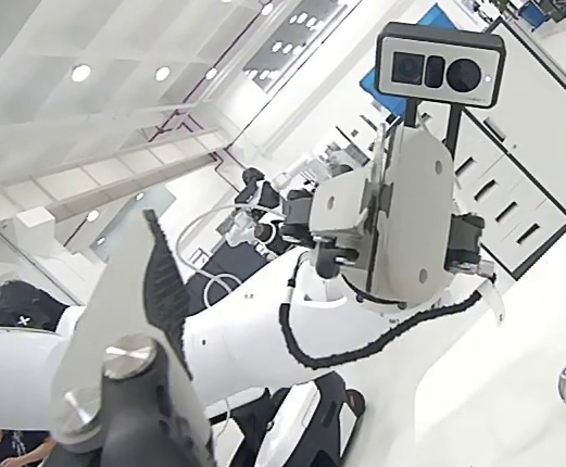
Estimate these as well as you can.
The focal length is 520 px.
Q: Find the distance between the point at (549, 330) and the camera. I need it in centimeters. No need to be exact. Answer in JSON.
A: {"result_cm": 47}
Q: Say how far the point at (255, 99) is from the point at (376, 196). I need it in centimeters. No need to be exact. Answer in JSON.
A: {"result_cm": 710}
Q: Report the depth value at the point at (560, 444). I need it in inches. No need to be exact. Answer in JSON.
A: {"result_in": 14}
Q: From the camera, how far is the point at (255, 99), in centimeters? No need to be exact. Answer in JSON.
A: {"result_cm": 711}
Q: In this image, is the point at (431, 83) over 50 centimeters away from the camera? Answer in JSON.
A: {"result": false}
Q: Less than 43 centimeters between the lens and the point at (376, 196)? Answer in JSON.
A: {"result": true}
